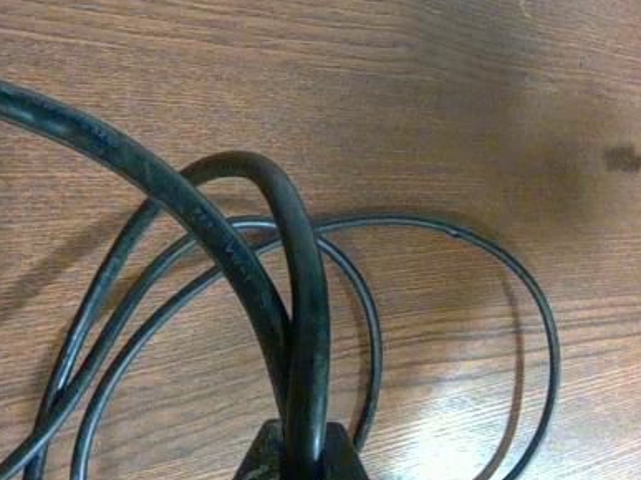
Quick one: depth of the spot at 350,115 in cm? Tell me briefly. Approximately 27.4 centimeters.
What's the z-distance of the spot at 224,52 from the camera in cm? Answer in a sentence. I'd say 24.6 centimeters.
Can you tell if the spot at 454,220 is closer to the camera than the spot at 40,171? No.
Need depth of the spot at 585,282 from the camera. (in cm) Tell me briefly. 34.7 centimeters from the camera.
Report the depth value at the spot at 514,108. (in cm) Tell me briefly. 33.3 centimeters.
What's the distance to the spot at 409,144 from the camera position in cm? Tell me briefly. 29.1 centimeters.
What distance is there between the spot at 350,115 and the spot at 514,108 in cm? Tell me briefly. Estimated: 12.1 centimeters.
